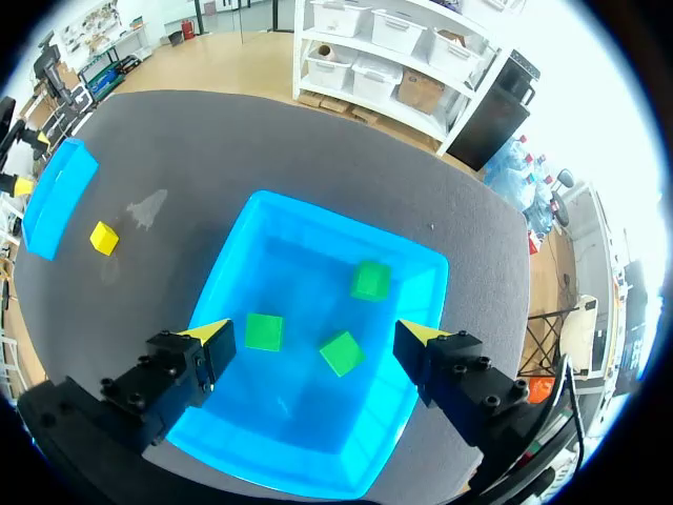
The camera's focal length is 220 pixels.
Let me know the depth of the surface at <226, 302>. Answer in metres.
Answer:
0.171m.
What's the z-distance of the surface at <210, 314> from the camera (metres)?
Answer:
0.142m.
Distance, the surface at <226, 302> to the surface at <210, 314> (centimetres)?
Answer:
Just about 2.8cm.
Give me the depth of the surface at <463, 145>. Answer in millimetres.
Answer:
About 1176mm.
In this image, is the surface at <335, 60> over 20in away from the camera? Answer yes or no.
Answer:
Yes.
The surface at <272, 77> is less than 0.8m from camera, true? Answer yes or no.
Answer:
No.
